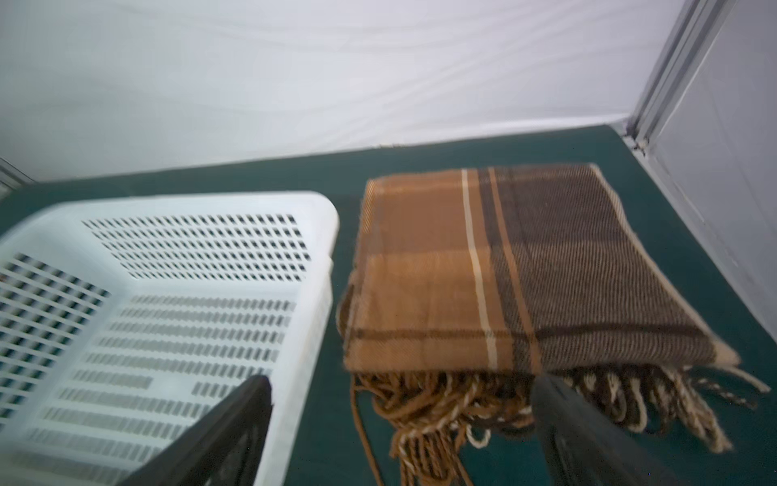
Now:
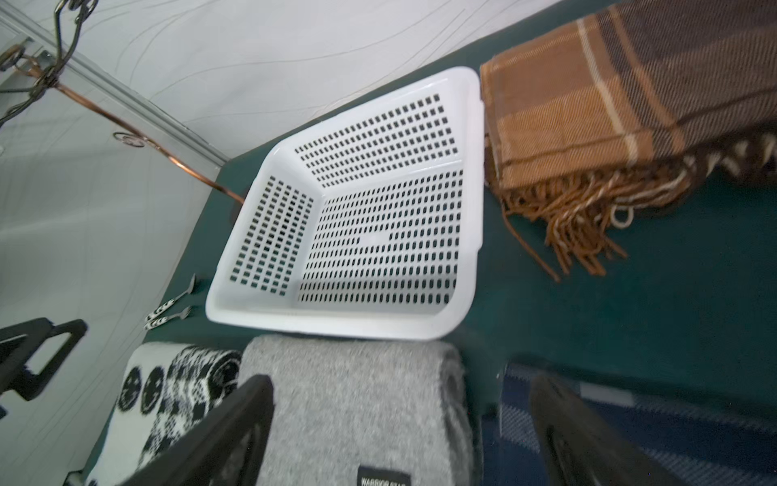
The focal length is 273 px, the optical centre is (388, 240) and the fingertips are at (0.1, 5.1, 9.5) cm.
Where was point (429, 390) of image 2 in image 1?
out of view
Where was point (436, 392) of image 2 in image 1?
out of view
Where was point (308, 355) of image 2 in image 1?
out of view
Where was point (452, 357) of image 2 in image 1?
out of view
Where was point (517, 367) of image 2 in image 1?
out of view
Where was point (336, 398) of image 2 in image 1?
out of view
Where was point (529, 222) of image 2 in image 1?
[378, 415]
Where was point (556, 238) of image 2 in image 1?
[402, 455]
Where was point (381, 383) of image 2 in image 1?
out of view
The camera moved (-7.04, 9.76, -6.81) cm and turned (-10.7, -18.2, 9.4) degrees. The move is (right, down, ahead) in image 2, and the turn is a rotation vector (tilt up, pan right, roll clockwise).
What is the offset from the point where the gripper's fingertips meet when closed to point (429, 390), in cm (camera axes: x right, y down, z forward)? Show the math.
In image 1: out of view, so can't triangulate
Depth by eye ≈ 22.3 cm
Right of the camera ≈ 3.4 cm
Down from the camera ≈ 11.4 cm
Offset = (right, down, depth) - fingertips = (3.4, 11.4, 22.3) - (0.1, 5.1, 9.5) = (3.3, 6.3, 12.8) cm
Would closing now pinch that exact spot? no
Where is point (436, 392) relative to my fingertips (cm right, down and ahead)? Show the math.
In image 1: out of view, so can't triangulate
Depth by eye ≈ 22.0 cm
Right of the camera ≈ 3.8 cm
Down from the camera ≈ 11.4 cm
Offset = (right, down, depth) - fingertips = (3.8, 11.4, 22.0) - (0.1, 5.1, 9.5) = (3.7, 6.3, 12.5) cm
Would closing now pinch that exact spot? no
